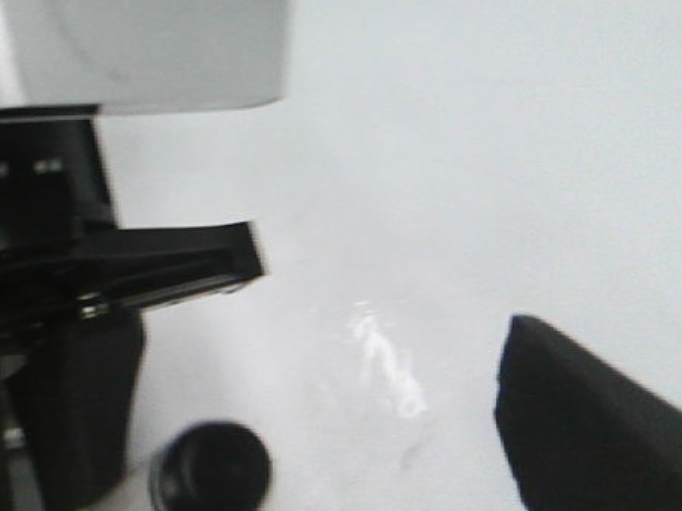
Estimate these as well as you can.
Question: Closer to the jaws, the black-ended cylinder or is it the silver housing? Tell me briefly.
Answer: the black-ended cylinder

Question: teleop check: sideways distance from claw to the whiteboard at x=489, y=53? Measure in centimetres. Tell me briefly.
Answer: Around 14.4 cm to the right.

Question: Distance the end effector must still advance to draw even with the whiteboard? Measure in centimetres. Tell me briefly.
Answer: 33.3 cm forward.

